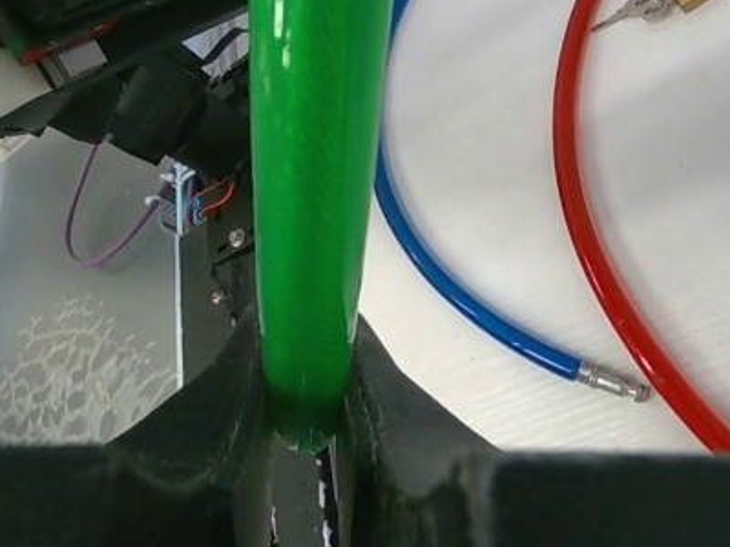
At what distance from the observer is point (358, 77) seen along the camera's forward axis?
6.9 cm

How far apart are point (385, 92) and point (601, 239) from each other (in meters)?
0.21

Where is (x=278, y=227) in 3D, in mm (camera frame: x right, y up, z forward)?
(-10, 5, 81)

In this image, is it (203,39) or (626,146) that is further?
(203,39)

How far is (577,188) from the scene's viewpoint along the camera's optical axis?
399 mm

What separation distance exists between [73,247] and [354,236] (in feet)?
2.33

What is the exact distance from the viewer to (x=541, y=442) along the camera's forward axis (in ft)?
1.23

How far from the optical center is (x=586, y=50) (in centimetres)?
43.2

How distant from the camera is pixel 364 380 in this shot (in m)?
0.10

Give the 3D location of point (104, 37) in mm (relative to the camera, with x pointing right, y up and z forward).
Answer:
(-49, 45, 130)

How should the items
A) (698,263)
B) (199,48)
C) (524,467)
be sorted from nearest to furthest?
1. (524,467)
2. (698,263)
3. (199,48)

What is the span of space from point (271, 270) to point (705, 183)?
0.34 m

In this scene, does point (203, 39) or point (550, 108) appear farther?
point (203, 39)

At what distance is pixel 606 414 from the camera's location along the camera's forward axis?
35.9cm

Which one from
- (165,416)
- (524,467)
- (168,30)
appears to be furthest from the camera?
(168,30)

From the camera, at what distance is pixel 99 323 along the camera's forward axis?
650mm

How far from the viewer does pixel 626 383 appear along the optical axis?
1.152 feet

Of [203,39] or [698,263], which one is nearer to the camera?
[698,263]

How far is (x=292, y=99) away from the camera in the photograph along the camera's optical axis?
6.8cm

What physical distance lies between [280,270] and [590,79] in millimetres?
385

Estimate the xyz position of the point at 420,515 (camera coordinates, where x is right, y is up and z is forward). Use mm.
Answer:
(3, -16, 47)

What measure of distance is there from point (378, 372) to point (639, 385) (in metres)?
0.28

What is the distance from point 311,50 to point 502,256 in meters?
0.37
